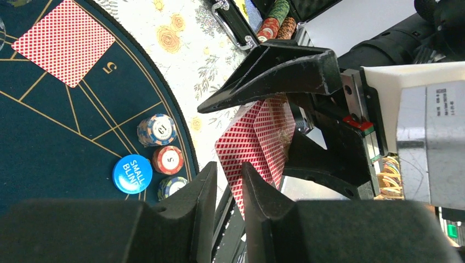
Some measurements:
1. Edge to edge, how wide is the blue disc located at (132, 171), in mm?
My estimate is 48 mm.
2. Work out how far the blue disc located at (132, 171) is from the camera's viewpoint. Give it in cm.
It's about 30 cm away.
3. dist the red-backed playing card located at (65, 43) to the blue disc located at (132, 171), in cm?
Close to 17 cm.
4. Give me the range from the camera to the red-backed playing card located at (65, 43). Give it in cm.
26 cm from the camera.
